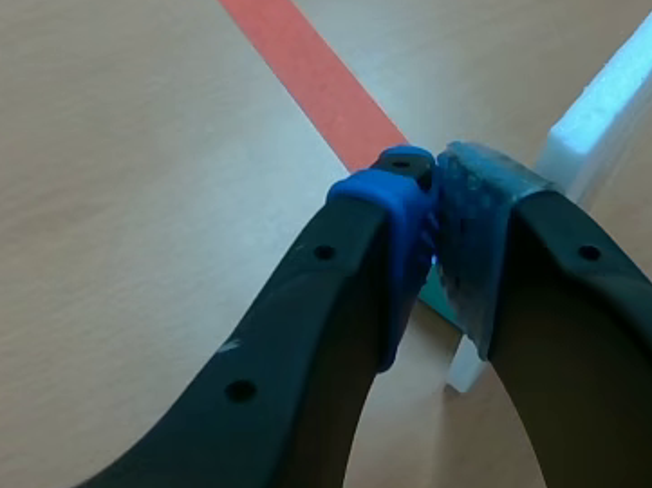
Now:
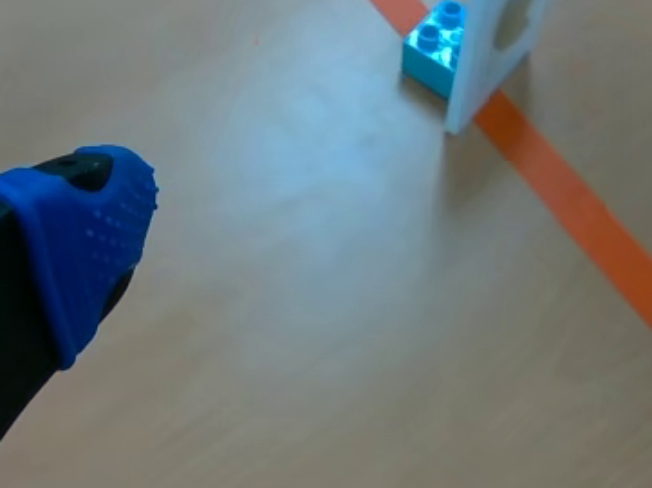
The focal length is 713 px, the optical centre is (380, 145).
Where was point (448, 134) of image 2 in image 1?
[451, 390]
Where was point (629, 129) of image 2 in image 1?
out of view
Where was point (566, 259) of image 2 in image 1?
out of view
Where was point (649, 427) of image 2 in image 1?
out of view
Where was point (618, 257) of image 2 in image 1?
out of view
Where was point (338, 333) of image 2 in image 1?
out of view
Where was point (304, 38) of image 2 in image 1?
[207, 203]
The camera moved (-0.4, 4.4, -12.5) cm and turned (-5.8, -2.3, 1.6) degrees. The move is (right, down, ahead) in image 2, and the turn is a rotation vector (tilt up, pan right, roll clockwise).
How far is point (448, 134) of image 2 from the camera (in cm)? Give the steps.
Same point in image 1: (451, 390)
Lens distortion: small
Without the rotation = (451, 390) rotated by (5.8, 2.3, -1.6) degrees = (483, 310)
Shift in y = 310 - 134 = 176 px
Pixels from centre = 310 - 145 = 165 px
Depth = (focal length · move down - pixels from centre · move ahead) / shift = (713 · 4.4 - 165 · (-12.5)) / 176 = (3137.2 - (-2062.5)) / 176 = 5199.7 / 176 = 29.5 cm
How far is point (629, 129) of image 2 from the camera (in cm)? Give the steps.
Same point in image 1: out of view, so can't triangulate
Depth ≈ 30.1 cm
